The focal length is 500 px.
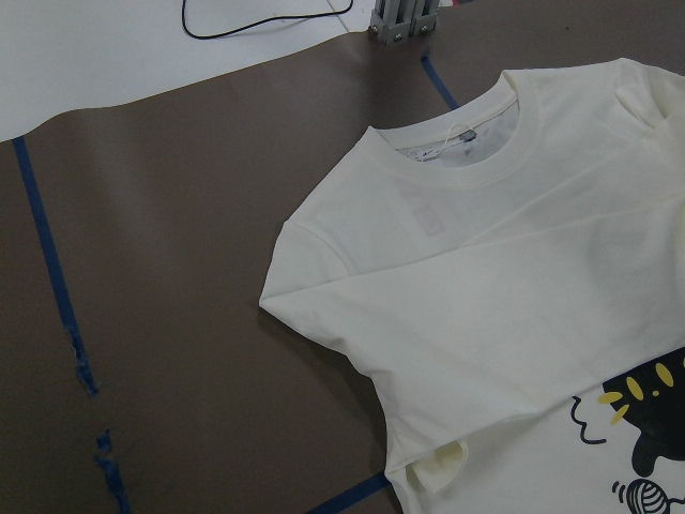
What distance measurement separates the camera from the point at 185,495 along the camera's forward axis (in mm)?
339

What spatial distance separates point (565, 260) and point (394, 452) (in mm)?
226

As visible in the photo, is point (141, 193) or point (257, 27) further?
point (257, 27)

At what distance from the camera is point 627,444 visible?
374 millimetres

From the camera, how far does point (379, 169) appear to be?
46.6 cm

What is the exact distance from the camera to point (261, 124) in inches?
18.93

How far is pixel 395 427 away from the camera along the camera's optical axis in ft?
1.18

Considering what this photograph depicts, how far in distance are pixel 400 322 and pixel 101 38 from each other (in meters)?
0.56

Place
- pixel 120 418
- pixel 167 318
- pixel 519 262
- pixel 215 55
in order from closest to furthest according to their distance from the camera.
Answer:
pixel 120 418 < pixel 167 318 < pixel 519 262 < pixel 215 55

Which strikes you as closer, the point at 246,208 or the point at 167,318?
the point at 167,318

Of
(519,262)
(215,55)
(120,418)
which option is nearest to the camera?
(120,418)

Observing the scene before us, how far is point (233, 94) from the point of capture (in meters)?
0.49

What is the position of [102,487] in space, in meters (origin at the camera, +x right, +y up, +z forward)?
(-0.164, -0.155, 0.338)

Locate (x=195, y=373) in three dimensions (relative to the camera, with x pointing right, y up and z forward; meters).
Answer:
(-0.111, -0.085, 0.375)

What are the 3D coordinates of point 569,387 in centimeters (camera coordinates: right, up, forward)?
(17.7, -9.9, 38.8)

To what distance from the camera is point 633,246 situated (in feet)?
1.47

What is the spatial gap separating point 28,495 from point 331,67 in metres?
0.45

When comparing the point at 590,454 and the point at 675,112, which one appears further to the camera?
the point at 675,112

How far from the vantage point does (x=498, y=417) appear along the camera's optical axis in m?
0.37

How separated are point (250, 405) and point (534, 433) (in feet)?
0.70

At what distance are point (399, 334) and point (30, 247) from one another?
1.019 feet

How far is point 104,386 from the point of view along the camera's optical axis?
1.203ft

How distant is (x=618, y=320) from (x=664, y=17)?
0.42m
